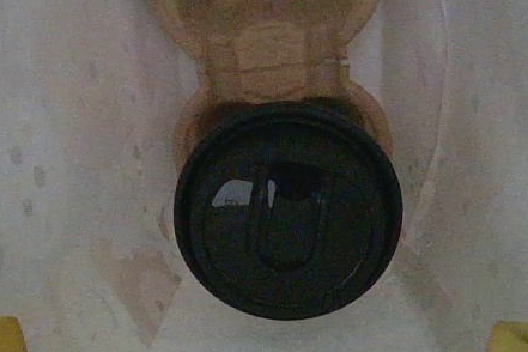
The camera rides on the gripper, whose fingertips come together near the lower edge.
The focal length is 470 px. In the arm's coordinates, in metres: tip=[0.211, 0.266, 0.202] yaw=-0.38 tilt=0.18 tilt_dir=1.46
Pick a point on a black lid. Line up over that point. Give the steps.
Black lid: at (289, 194)
Going straight down, the gripper lands at: (266, 207)
Error right in the picture ≈ 0.008 m
Error up in the picture ≈ 0.004 m
Picture right, in the arm's axes = (cos(yaw), sin(yaw)) = (cos(-0.38), sin(-0.38)) = (0.929, -0.371)
Picture up, in the arm's axes = (-sin(yaw), cos(yaw)) = (0.371, 0.929)
Move = error right × picture right + error up × picture up = 0.008 × (0.929, -0.371) + 0.004 × (0.371, 0.929) = (0.009, 0.001) m
New position = tip + move = (0.211, 0.266) + (0.009, 0.001) = (0.220, 0.267) m
Length of the move = √(0.009² + 0.001²) = 0.009 m
Lined up already (within 0.02 m)? 0.009 < 0.02, so yes
